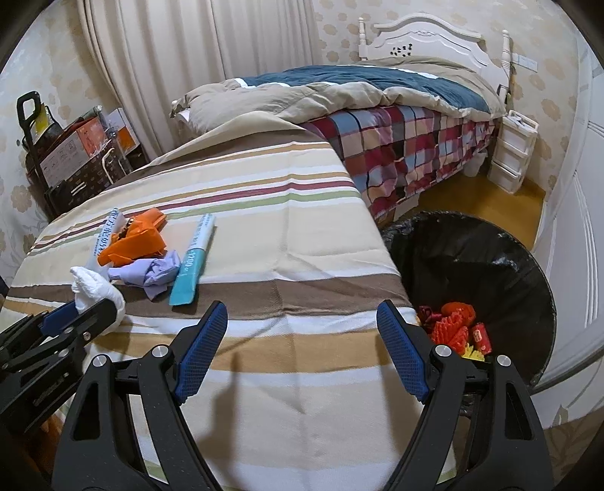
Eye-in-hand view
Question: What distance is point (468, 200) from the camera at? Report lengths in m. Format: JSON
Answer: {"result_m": 1.164}

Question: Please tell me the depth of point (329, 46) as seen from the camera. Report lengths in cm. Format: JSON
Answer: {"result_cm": 184.8}

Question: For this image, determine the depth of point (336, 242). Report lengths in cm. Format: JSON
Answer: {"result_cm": 17.9}

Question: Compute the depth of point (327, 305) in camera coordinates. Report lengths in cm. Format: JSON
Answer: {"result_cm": 14.2}

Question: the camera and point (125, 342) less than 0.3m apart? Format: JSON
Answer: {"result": true}

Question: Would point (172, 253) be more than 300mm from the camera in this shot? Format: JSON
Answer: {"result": false}

